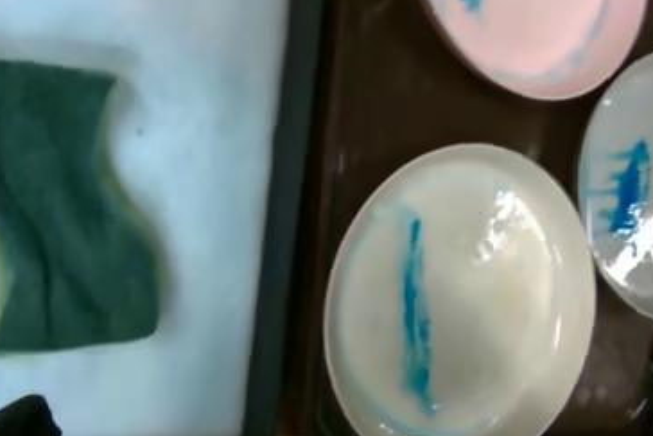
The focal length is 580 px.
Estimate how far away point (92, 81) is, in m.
0.24
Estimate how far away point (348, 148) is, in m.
0.31
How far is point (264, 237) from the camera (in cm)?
28.0
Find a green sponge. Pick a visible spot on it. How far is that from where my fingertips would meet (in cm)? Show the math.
Where the fingertips would meet: pixel (345, 426), depth ≈ 9.5 cm
Green sponge: pixel (42, 205), depth ≈ 23.0 cm
Ahead = object depth - fingertip depth = 23.0 - 9.5 = 13.5 cm
Right of the fingertips ≈ -12.2 cm
Down from the fingertips ≈ -4.0 cm
Straight-line distance = √(ahead² + right² + down²) = √(13.5² + (-12.2)² + (-4.0)²) = 18.6 cm
